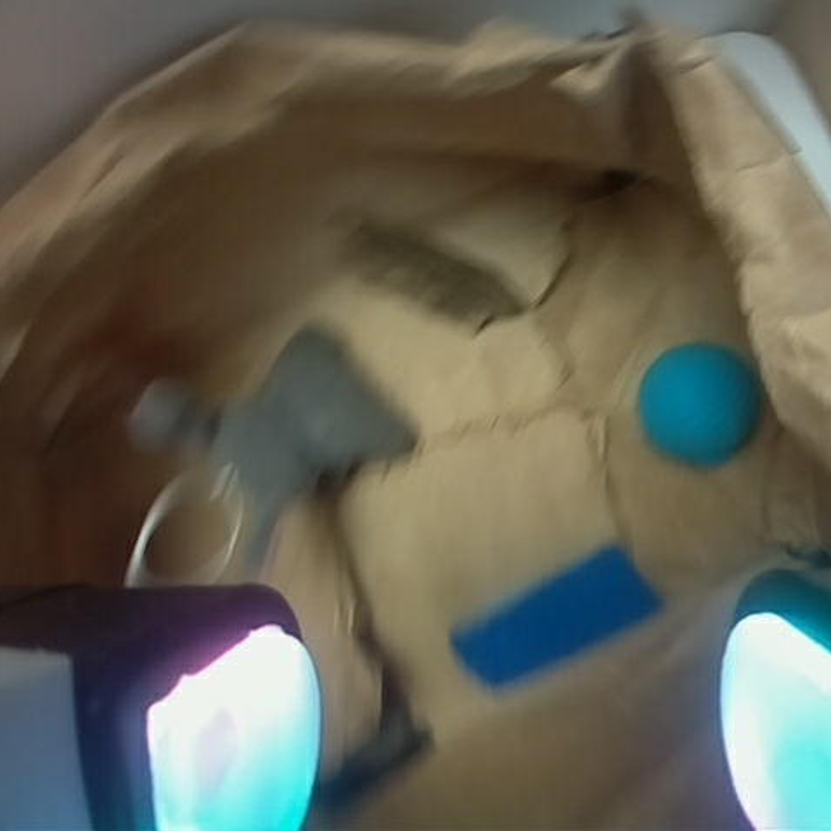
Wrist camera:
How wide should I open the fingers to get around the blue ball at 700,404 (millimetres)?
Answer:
Around 42 mm
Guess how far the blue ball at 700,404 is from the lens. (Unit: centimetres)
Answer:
Around 19.4 cm
